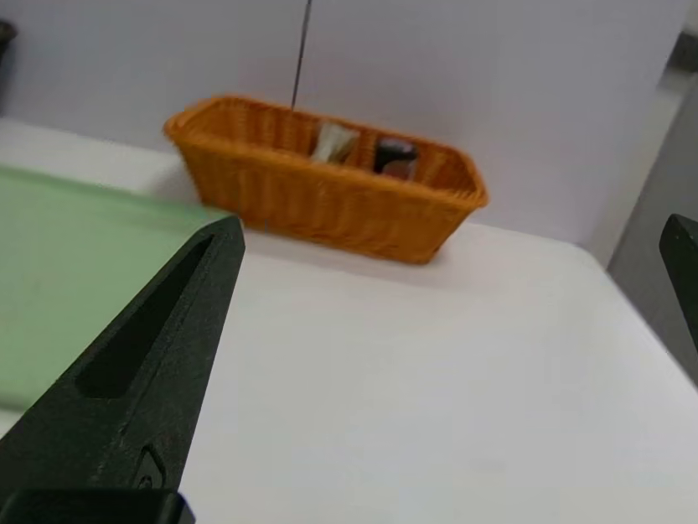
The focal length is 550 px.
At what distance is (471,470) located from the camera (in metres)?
0.300

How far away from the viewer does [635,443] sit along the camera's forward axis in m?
0.343

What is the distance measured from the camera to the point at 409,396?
1.138 ft

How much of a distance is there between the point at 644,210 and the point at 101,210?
0.712 meters

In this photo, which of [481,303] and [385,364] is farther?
[481,303]

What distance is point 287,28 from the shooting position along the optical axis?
0.595 meters

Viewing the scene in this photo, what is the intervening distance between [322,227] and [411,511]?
0.291m

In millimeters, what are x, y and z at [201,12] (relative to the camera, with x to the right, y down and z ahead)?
(-157, -268, 597)

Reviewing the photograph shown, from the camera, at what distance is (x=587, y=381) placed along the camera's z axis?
1.310ft

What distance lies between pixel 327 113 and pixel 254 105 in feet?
0.268

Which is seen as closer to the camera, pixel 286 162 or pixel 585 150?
pixel 286 162

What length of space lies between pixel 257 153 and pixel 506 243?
313 mm

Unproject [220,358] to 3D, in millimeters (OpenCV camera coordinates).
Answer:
(-79, 60, 347)

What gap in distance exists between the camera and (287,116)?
24.31 inches

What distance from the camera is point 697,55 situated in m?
0.606

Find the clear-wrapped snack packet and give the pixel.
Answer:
[333,142]

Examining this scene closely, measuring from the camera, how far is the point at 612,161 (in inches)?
24.71

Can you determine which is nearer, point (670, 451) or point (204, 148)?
point (670, 451)
